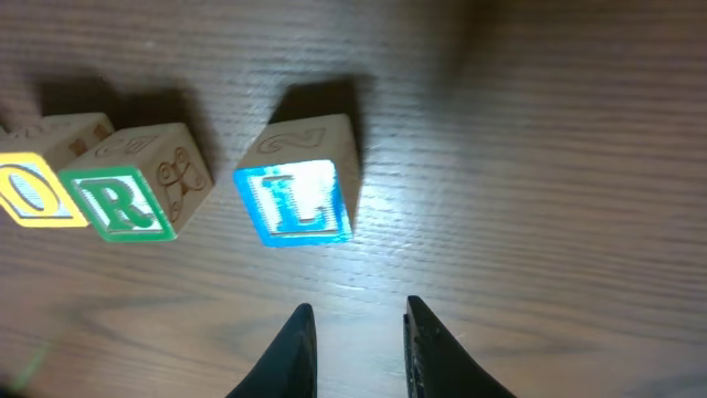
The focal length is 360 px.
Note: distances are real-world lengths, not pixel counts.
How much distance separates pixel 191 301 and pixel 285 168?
13.5cm

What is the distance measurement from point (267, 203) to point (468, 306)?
11.3 cm

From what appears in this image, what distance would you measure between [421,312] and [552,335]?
131 millimetres

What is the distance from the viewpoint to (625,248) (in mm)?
136

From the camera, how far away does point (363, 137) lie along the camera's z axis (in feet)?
0.404

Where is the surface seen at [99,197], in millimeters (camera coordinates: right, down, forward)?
(-80, 0, 113)

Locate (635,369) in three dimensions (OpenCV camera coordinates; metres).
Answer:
(0.145, 0.087, 0.180)

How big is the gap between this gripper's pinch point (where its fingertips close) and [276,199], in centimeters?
4.2

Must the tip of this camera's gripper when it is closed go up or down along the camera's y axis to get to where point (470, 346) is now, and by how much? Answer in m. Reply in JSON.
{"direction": "down", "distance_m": 0.043}

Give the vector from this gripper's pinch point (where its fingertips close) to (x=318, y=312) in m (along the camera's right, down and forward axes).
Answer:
(-0.016, 0.025, 0.091)

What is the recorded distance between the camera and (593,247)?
0.138 m

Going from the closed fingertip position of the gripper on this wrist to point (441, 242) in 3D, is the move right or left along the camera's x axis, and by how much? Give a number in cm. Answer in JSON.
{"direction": "right", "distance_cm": 3.8}

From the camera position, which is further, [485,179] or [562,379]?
[562,379]

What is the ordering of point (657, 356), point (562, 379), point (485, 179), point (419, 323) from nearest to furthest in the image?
1. point (419, 323)
2. point (485, 179)
3. point (657, 356)
4. point (562, 379)

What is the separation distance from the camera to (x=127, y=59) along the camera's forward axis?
0.384ft

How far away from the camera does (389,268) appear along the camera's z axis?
0.522ft

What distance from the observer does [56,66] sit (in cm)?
12.2

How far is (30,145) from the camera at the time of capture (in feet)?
0.368

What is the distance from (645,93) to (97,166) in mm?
165

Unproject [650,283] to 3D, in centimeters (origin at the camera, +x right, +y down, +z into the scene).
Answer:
(12.3, 3.5, 14.5)

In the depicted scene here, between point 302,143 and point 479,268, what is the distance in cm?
9.5

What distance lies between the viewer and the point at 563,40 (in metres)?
0.098

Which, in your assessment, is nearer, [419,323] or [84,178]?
[419,323]

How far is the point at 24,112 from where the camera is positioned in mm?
135

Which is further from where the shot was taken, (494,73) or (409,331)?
(494,73)

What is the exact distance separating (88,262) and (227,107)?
0.132 meters

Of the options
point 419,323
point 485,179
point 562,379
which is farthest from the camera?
point 562,379
